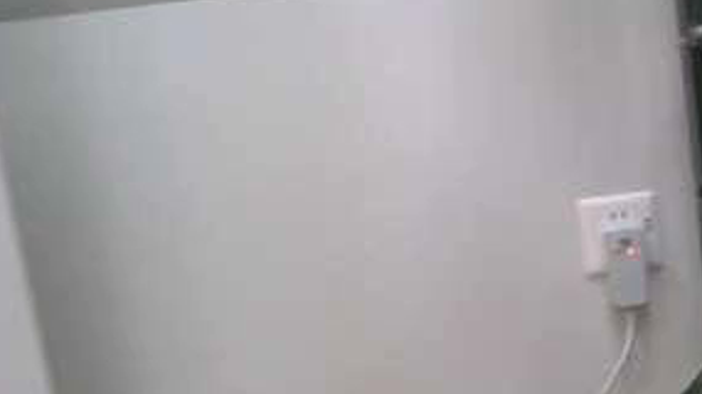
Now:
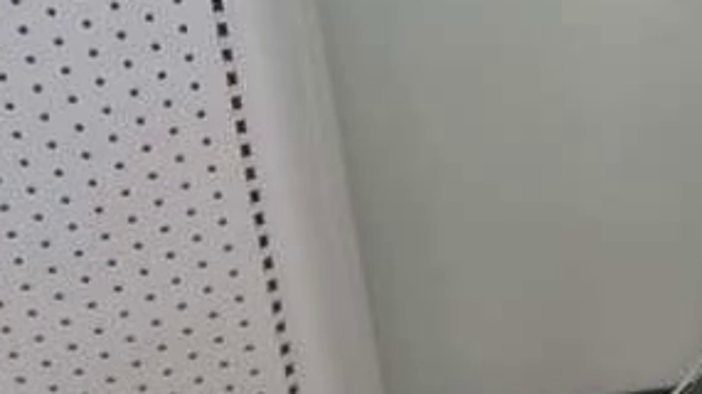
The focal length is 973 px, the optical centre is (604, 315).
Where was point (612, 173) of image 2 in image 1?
[410, 313]
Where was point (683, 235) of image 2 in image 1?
[492, 377]
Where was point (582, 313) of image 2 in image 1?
out of view
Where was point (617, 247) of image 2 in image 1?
[419, 391]
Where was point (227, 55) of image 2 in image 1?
out of view
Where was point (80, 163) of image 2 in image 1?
out of view
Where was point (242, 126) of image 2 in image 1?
out of view
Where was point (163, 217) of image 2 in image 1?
out of view
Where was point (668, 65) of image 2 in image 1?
[466, 198]
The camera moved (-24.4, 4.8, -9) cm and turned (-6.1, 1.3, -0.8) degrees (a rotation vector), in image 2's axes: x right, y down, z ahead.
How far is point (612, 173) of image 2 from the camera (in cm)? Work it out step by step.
Same point in image 1: (410, 313)
Lens distortion: small
Corrected for the turn = (410, 313) rotated by (6.1, -1.3, 0.8) degrees = (386, 206)
Disparity in x = 386 - 612 = -226 px
Pixels from centre = 386 - 604 = -218 px
Depth = (focal length · move right - pixels from centre · move ahead) / disparity = (973 · (-24.4) - (-218) · (-9)) / (-226) = (-23741.2 - 1962) / (-226) = -25703.2 / (-226) = 113.7 cm
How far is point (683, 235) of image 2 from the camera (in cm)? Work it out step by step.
Same point in image 1: (492, 377)
Lens distortion: small
Corrected for the turn = (492, 377) rotated by (6.1, -1.3, 0.8) degrees = (470, 272)
Disparity in x = 470 - 683 = -213 px
Pixels from centre = 470 - 604 = -134 px
Depth = (focal length · move right - pixels from centre · move ahead) / disparity = (973 · (-24.4) - (-134) · (-9)) / (-213) = (-23741.2 - 1206) / (-213) = -24947.2 / (-213) = 117.1 cm
